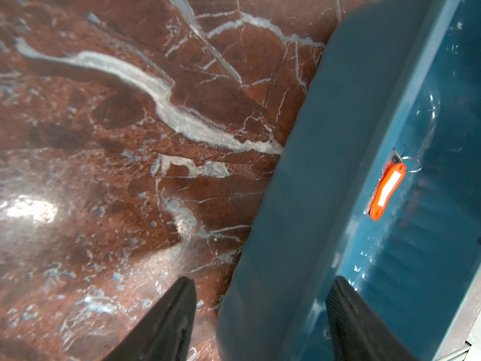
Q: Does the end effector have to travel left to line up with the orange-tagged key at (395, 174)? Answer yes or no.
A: no
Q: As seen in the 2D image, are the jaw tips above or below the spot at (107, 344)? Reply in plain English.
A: In the 2D image, the jaw tips are above the spot at (107, 344).
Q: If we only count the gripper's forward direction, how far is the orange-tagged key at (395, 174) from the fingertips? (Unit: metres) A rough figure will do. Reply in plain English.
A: Along where the gripper points, the separation between its tips and the orange-tagged key at (395, 174) is 0.09 m.
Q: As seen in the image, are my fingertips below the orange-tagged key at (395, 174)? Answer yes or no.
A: Yes.
